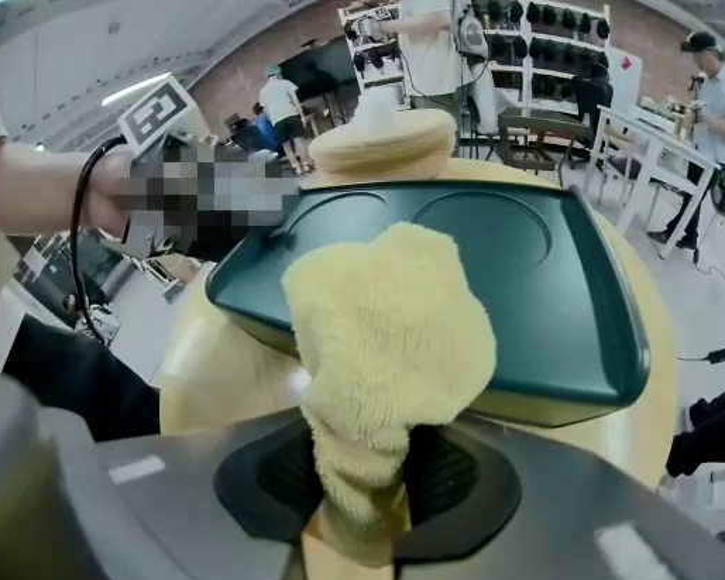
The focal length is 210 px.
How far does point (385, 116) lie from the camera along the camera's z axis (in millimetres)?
244

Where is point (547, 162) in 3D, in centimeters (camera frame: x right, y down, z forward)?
(126.5, -89.4, 105.3)

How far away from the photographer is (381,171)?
291 mm

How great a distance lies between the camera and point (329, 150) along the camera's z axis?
275 mm

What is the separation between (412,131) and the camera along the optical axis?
238mm

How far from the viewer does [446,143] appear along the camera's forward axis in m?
0.26

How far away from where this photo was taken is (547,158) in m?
1.12

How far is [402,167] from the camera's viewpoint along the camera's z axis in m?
0.28

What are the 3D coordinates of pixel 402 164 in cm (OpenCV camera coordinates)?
(5.6, -17.8, 27.6)

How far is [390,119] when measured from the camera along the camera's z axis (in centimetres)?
25.0

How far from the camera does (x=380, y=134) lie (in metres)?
0.26
